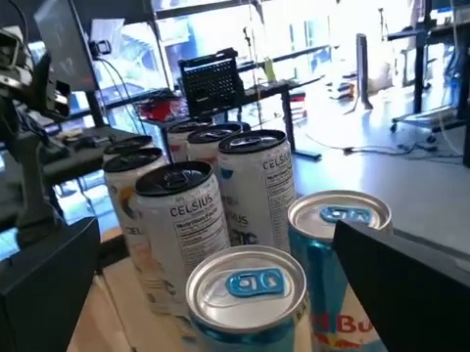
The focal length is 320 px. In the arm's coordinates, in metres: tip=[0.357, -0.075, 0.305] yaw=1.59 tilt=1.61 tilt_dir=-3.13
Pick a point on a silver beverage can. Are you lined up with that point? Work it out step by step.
Silver beverage can: at (179, 199)
Where the gripper would land, going straight down: (245, 320)
Offset right in the image: about -0.024 m
Offset up in the image: about 0.078 m
Image right, in the arm's axes = (cos(yaw), sin(yaw)) = (cos(1.59), sin(1.59)) = (-0.019, 1.000)
Image up, in the arm's axes = (-sin(yaw), cos(yaw)) = (-1.000, -0.019)
Move = offset right * image right + offset up * image up = -0.024 * (-0.019, 1.000) + 0.078 * (-1.000, -0.019) = (-0.078, -0.025) m
Goal = tip + move = (0.357, -0.075) + (-0.078, -0.025) = (0.279, -0.100) m
Length of the move = sqrt((-0.078)^2 + (-0.025)^2) = 0.082 m
Lined up (within 0.02 m)? 0.082 >= 0.02, so no
